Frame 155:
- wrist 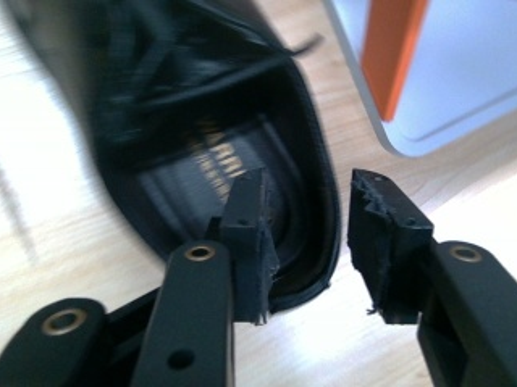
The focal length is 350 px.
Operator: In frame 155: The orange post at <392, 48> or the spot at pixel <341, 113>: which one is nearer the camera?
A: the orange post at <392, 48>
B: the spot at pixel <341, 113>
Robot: A
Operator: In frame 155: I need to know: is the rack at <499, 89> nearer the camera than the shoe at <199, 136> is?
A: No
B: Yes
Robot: A
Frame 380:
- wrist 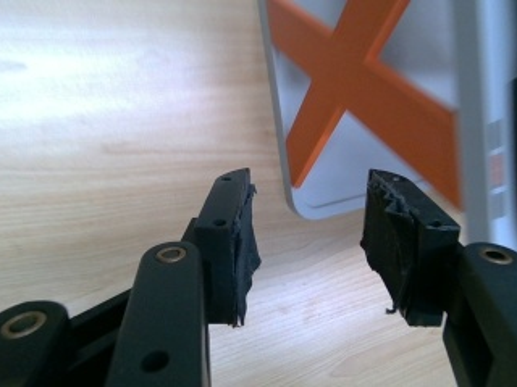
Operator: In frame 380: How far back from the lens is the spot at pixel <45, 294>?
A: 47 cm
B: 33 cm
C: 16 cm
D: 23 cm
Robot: D
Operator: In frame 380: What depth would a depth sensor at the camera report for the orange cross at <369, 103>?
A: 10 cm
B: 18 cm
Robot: B
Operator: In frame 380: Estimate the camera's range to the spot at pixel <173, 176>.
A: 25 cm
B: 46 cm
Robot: A
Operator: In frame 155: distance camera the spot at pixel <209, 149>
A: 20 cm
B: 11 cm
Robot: A
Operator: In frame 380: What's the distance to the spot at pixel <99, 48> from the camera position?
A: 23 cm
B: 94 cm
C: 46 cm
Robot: A
